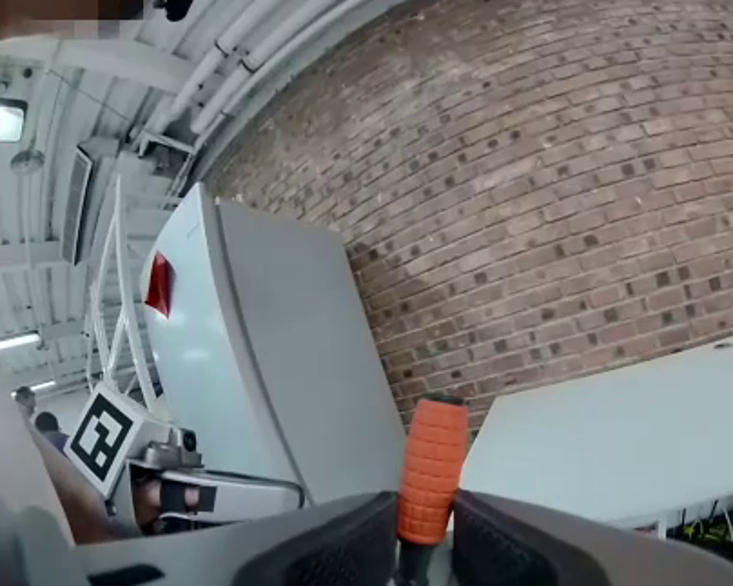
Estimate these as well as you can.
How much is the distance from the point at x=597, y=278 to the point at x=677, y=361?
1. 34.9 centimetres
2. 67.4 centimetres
1
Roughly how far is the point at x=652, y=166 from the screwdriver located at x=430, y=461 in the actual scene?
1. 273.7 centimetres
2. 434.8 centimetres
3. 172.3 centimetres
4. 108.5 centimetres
4
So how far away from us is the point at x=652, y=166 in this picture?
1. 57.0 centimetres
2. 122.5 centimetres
1
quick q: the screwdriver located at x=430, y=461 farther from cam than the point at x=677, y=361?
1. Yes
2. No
2
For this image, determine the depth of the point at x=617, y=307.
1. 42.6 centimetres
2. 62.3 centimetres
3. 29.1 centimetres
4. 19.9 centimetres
2
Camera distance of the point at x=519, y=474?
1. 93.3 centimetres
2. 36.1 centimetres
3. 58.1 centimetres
2
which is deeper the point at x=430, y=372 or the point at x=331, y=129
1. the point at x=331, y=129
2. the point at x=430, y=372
1
